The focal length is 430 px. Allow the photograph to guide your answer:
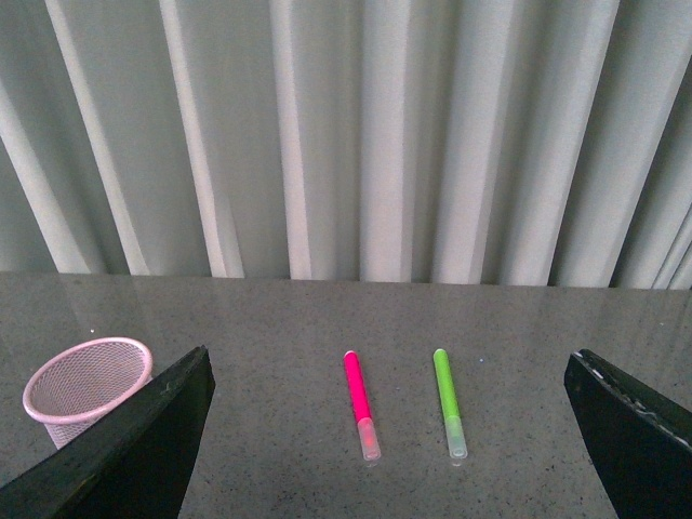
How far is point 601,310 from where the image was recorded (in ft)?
1.916

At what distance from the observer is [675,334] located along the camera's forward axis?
0.540 m

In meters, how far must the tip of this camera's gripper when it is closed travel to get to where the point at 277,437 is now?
0.348

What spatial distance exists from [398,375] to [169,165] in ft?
1.443

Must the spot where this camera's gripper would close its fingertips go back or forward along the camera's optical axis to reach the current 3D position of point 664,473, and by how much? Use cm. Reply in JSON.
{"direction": "back", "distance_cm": 2.9}

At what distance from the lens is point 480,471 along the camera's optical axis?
0.372 m

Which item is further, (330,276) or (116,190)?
(330,276)

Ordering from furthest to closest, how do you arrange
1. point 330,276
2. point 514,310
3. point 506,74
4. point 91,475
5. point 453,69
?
point 330,276
point 514,310
point 453,69
point 506,74
point 91,475

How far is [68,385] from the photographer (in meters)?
0.366

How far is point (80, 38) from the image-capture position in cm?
48.8

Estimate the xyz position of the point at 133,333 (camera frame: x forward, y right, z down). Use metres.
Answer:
(0.552, -0.275, 0.089)

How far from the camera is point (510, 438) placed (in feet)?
1.318

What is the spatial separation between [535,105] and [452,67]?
11.9cm

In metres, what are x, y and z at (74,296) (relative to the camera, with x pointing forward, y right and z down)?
(0.630, -0.403, 0.047)

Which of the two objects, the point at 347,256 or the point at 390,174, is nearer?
the point at 390,174

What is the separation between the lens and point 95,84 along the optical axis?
51.5 centimetres

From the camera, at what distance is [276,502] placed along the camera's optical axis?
35.3 centimetres

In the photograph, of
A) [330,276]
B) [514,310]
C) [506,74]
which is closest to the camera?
[506,74]

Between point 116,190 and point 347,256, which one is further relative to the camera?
point 347,256

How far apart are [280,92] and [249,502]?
43.8cm

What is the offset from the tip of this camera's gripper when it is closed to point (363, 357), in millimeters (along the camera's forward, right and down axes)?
(404, 12, 86)

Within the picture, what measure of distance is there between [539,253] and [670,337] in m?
0.189

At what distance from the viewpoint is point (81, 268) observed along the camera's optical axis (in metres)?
0.683

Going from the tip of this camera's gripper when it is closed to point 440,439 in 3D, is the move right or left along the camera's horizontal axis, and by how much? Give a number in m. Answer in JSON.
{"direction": "right", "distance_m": 0.080}

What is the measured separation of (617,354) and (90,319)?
0.675 m

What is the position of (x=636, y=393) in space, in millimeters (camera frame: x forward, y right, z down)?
(80, 54, 24)

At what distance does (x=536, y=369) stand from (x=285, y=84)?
0.440 meters
